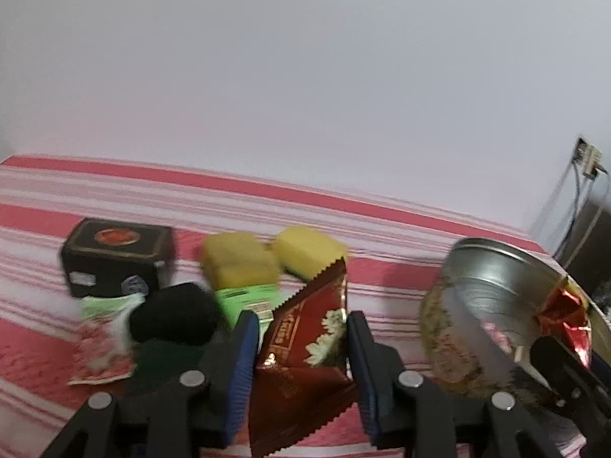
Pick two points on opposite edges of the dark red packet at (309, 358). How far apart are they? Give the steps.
Real span: about 3.1 cm
Opposite edges: (256, 363), (345, 355)
Span in the image = sqrt((345 - 256)^2 + (363 - 355)^2) = 89 px
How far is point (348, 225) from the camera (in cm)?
44.4
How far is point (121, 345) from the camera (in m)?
0.177
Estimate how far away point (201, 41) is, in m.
0.385
